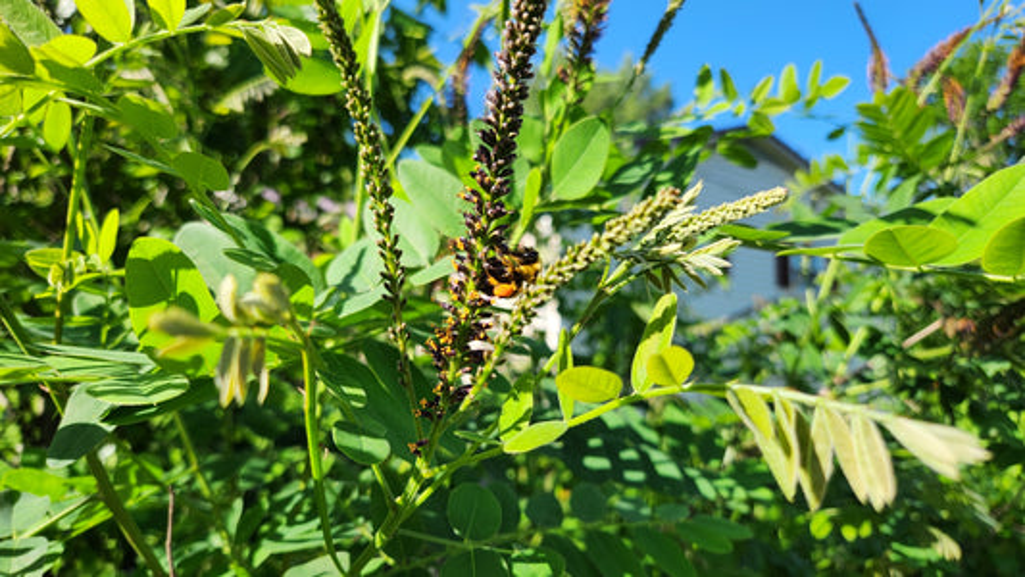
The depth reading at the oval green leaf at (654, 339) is 10 inches.
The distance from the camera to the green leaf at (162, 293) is 11 inches.
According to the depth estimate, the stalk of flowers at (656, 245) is 10 inches from the camera.
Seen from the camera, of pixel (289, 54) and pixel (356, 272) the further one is pixel (356, 272).
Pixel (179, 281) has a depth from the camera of 11 inches.
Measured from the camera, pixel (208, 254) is 12 inches away.
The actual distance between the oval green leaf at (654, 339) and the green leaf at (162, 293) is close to 7 inches.
